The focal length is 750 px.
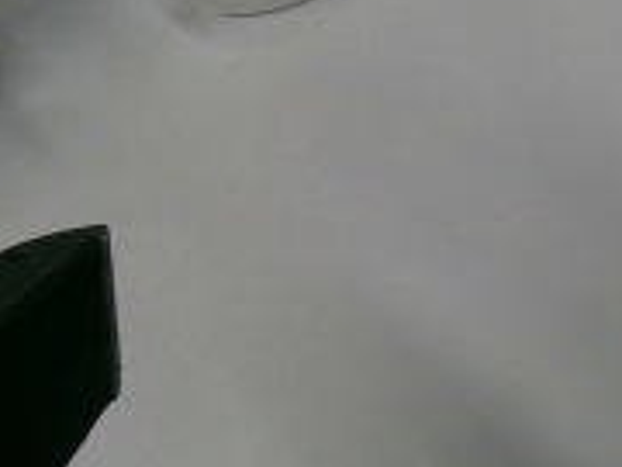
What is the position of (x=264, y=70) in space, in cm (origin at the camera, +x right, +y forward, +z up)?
(-1.6, 28.1, 6.1)

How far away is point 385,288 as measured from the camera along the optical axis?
20.8cm

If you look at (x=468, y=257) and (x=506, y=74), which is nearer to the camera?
(x=468, y=257)

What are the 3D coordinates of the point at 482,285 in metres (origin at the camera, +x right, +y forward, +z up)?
(0.046, 0.196, -0.014)

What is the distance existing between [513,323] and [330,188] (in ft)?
0.249

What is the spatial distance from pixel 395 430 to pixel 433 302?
1.38 inches

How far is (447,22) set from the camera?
0.845ft

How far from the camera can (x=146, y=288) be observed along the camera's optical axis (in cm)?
24.2

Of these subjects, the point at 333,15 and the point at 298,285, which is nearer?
the point at 298,285

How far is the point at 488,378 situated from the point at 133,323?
11.2 cm

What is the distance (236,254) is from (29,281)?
15.4cm

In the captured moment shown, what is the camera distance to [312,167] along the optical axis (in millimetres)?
244

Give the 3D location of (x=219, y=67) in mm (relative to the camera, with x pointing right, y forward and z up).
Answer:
(-34, 292, 64)

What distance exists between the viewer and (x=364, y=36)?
0.886 feet

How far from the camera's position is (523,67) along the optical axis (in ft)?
0.762

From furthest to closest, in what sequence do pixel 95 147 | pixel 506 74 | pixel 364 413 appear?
pixel 95 147, pixel 506 74, pixel 364 413

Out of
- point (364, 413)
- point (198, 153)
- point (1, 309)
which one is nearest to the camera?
point (1, 309)

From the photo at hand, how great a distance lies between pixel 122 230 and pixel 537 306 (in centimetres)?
14.2

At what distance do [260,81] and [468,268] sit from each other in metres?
0.118

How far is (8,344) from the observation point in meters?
0.076

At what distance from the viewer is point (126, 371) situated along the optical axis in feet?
0.745

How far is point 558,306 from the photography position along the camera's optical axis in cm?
18.5
